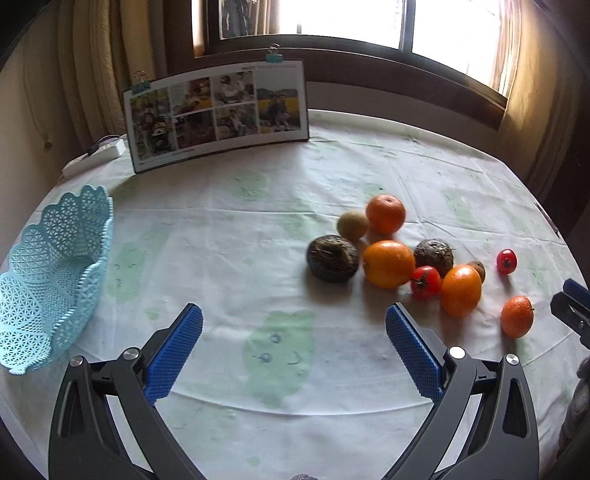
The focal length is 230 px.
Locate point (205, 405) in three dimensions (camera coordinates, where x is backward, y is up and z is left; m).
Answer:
(-0.105, -0.100, 0.053)

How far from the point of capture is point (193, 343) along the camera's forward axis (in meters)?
0.097

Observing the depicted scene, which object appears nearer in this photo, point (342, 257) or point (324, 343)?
point (324, 343)

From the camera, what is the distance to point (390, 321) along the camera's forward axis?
0.336 feet

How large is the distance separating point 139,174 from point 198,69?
18.4cm

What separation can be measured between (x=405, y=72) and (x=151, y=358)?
843 mm

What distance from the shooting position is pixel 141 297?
15.2cm

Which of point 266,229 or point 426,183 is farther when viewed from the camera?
point 426,183

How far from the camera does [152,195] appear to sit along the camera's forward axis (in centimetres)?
24.5

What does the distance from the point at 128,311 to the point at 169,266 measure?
55 millimetres

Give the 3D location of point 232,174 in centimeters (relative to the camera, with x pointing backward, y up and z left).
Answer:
(-27.2, 8.6, 7.6)

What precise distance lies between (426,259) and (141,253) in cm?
25.7

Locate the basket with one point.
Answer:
[51,284]

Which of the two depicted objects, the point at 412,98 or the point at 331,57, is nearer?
the point at 331,57

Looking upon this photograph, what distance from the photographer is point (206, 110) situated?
0.279 m

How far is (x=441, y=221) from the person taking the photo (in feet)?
0.722

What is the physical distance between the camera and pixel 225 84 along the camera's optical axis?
26.7 centimetres

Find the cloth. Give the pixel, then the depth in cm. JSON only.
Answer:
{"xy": [257, 229], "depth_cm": 20.6}

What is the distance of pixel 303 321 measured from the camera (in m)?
0.146
